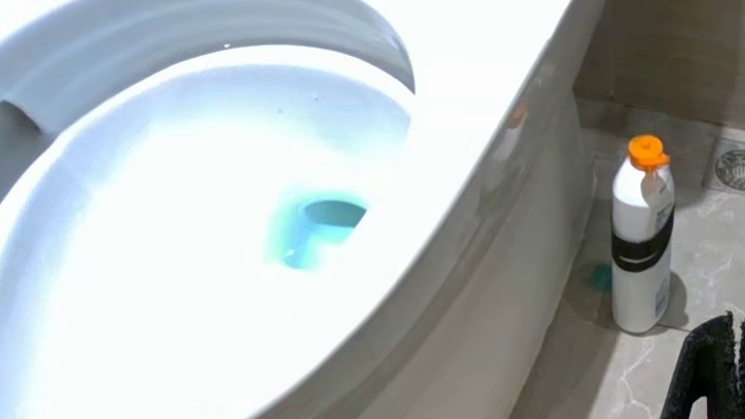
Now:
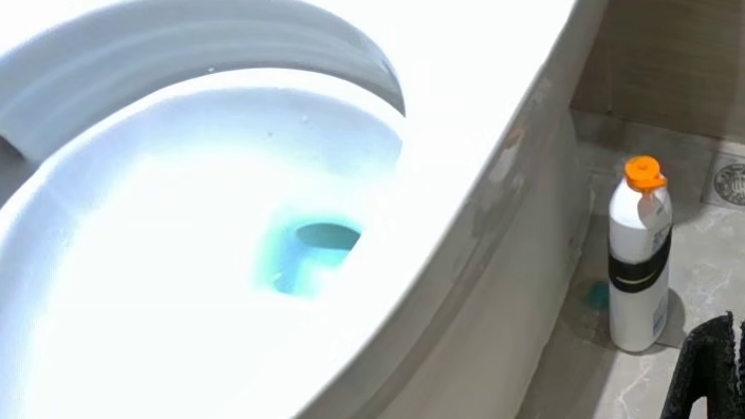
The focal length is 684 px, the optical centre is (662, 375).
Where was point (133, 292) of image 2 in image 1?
[146, 266]
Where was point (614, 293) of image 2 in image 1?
[617, 274]
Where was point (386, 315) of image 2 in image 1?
[398, 278]
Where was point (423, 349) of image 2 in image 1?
[432, 318]
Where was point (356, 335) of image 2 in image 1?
[369, 296]
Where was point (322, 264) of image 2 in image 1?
[329, 240]
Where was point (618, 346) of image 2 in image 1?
[621, 327]
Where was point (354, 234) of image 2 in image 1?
[360, 211]
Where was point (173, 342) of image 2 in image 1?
[185, 314]
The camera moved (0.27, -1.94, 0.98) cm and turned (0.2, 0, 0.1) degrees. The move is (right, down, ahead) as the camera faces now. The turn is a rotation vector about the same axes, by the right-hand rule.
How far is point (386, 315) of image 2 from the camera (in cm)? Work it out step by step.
Same point in image 1: (398, 278)
Lens distortion: small
Without the rotation = (398, 278) rotated by (-0.2, 0, -0.1) degrees = (398, 281)
Parallax in y = 281 − 315 = -34 px
Pixels from centre = 281 − 375 = -94 px
Depth = (focal length × move down − pixels from centre × move ahead) / parallax = (684 × (-1.94) − (-94) × 0.98) / (-34) = (-1326.96 − (-92.12)) / (-34) = -1234.84 / (-34) = 36.3 cm
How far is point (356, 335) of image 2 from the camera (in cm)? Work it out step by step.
Same point in image 1: (369, 296)
Lens distortion: small
Without the rotation = (369, 296) rotated by (-0.2, 0, -0.1) degrees = (369, 299)
Parallax in y = 299 − 335 = -36 px
Pixels from centre = 299 − 375 = -76 px
Depth = (focal length × move down − pixels from centre × move ahead) / parallax = (684 × (-1.94) − (-76) × 0.98) / (-36) = (-1326.96 − (-74.48)) / (-36) = -1252.48 / (-36) = 34.8 cm
